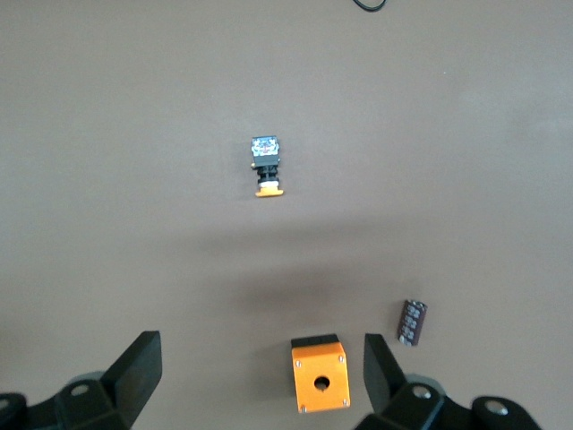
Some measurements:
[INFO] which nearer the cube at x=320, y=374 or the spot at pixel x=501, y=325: cube at x=320, y=374
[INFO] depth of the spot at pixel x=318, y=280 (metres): 0.517
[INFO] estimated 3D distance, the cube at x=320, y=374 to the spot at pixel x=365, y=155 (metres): 0.311
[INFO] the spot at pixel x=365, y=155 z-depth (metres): 0.502
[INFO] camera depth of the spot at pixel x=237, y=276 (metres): 0.511
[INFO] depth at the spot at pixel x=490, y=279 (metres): 0.529
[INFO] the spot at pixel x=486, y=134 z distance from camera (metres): 0.506
